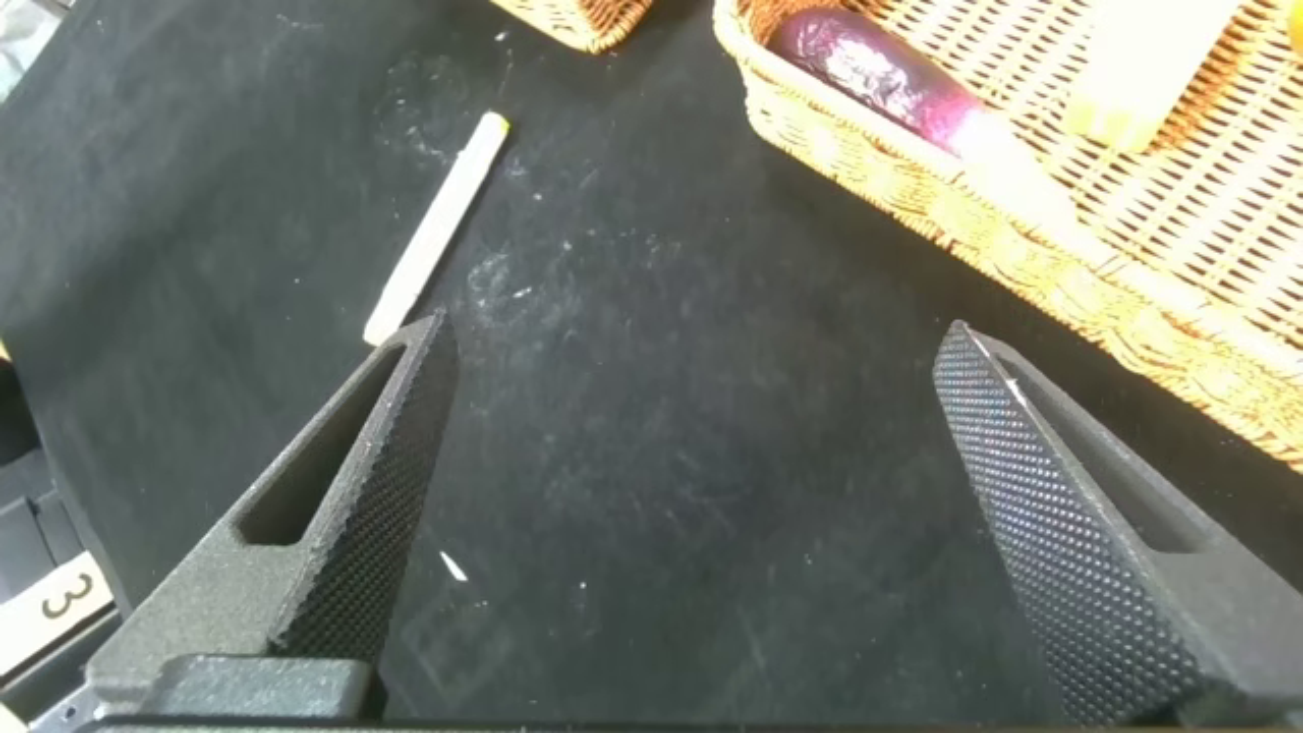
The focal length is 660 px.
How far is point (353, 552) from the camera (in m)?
0.085
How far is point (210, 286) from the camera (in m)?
0.462
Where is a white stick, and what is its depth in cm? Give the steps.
Location: (469, 174)
Endpoints: (373, 342), (499, 117)
Size in pixels = √((499 - 373)² + (342 - 117)²) = 258 px
Real size ≈ 15.4 cm
Depth = focal length × real size / size in pixels = 660 × 15.4 / 258 = 39.4 cm
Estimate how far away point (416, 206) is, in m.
0.411
